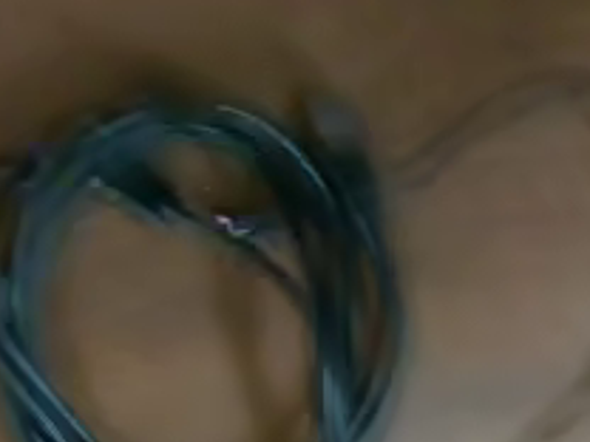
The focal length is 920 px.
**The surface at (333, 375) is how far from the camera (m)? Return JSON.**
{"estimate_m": 0.281}

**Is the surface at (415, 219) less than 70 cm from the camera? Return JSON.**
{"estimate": true}

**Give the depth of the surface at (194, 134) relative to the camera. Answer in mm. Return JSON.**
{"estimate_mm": 274}

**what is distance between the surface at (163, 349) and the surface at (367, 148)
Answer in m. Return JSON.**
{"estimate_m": 0.086}

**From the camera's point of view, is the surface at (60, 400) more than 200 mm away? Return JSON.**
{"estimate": true}

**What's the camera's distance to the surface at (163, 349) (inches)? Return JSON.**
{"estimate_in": 10.6}

